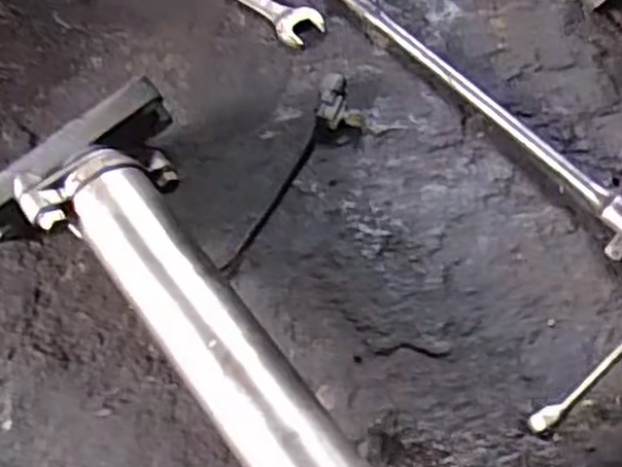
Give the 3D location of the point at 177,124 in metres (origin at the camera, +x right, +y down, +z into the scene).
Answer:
(-0.100, -0.082, 0.589)

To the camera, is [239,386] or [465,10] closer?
[239,386]

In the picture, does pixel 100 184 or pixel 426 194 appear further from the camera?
pixel 426 194

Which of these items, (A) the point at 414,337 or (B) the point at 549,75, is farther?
(B) the point at 549,75

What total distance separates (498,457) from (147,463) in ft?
0.701

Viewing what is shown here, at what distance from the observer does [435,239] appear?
1.777 ft

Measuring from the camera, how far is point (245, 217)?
0.558m

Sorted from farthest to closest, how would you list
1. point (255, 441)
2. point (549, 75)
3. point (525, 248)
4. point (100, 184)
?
1. point (549, 75)
2. point (525, 248)
3. point (100, 184)
4. point (255, 441)

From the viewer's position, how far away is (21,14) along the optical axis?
652 mm

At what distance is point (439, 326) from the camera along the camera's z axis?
51.2cm

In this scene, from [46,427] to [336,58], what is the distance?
1.107 feet

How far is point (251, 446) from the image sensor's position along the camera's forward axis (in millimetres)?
424

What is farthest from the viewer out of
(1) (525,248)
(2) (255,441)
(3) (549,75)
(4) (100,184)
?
(3) (549,75)

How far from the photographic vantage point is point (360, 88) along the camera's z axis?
0.595m

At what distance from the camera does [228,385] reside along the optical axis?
0.434 meters

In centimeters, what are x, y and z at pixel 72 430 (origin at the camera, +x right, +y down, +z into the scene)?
(-14.7, 12.2, 49.9)

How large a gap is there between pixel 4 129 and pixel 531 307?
1.342 ft

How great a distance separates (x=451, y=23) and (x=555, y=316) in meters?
0.257

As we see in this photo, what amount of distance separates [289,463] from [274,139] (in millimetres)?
260

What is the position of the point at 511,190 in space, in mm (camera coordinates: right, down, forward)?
(144, -31, 553)

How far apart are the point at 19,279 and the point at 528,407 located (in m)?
0.350

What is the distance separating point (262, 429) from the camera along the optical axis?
0.422 meters

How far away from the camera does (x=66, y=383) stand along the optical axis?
51.4 cm
